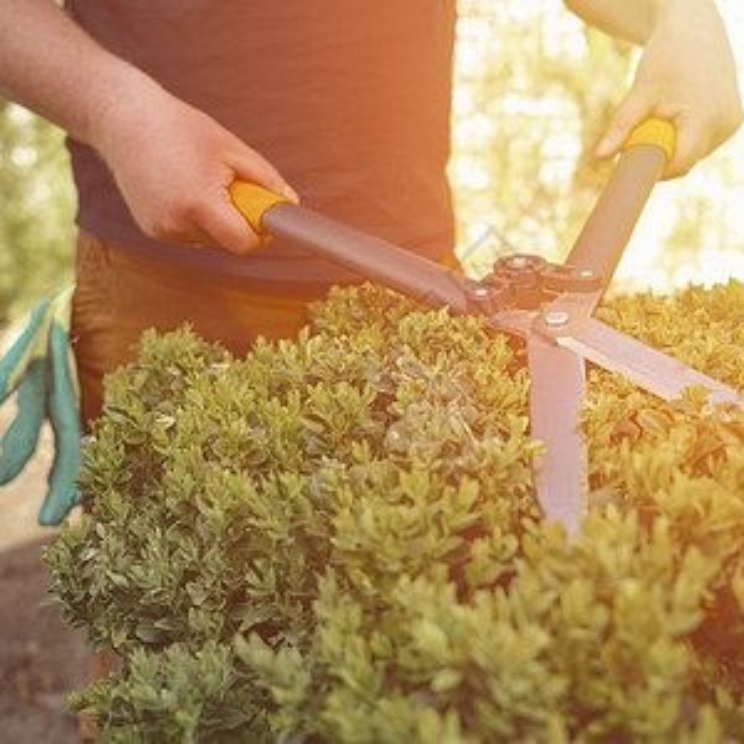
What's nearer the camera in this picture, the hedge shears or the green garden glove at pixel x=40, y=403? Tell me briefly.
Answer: The closer one is the hedge shears.
